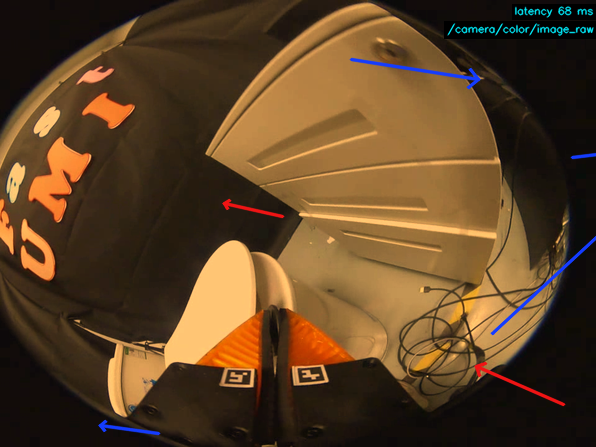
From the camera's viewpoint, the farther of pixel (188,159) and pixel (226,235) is pixel (226,235).
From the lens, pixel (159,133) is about 29 inches away.
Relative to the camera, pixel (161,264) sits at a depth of 35 inches.
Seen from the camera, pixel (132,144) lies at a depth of 26 inches.
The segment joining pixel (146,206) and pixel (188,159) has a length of 14 inches.
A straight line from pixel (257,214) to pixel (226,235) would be 9 inches long.
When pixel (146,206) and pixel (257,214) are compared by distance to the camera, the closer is pixel (146,206).
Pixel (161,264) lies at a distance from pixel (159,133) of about 31 inches.
